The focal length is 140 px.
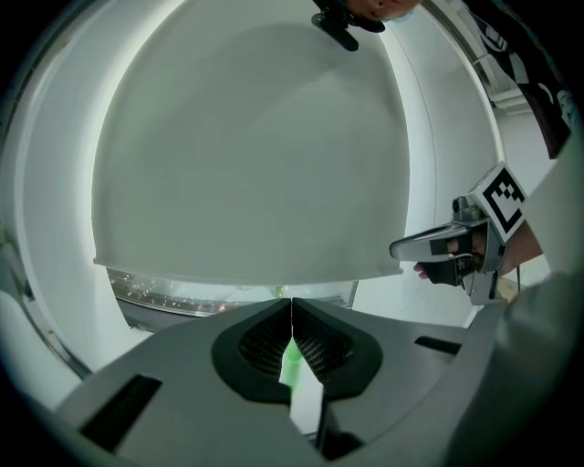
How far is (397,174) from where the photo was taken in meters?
0.256

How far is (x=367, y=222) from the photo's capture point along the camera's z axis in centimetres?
26.2

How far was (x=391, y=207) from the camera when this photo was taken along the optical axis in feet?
0.877

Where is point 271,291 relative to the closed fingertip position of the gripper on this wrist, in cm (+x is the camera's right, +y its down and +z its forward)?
(-9.5, 18.6, 41.8)

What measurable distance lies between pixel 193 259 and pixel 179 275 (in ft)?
0.169

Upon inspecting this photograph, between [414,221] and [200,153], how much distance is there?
1.565ft

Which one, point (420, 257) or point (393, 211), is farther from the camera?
point (393, 211)

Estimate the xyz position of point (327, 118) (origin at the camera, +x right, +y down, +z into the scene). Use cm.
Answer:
(6.3, -21.2, 20.9)

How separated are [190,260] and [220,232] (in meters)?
0.084

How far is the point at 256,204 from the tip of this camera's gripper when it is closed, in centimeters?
16.2

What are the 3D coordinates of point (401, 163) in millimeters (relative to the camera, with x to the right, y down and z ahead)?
(251, -160, 253)

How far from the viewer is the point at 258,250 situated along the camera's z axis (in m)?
0.235

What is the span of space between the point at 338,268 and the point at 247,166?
0.253 meters

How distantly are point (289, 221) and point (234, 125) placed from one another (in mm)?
191

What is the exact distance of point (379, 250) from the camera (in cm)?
28.2

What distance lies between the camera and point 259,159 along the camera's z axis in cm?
20.6

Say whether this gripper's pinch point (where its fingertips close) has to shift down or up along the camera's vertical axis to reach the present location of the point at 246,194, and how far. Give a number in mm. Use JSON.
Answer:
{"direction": "up", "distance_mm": 115}

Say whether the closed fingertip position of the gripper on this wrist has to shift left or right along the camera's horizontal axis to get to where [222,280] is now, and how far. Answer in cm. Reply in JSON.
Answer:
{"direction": "left", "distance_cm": 13.8}

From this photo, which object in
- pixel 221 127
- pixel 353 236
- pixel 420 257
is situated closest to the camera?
pixel 420 257

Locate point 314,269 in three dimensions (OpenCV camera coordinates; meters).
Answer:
(0.041, 0.072, 0.259)

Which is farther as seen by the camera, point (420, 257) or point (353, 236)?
point (353, 236)

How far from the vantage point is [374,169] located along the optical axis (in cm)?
24.3

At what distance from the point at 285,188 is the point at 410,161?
0.321 metres

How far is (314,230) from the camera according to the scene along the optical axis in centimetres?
24.5

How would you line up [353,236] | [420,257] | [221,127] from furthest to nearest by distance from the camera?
[353,236] → [221,127] → [420,257]

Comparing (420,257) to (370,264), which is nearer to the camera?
(420,257)

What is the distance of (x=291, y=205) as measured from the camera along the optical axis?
229 millimetres
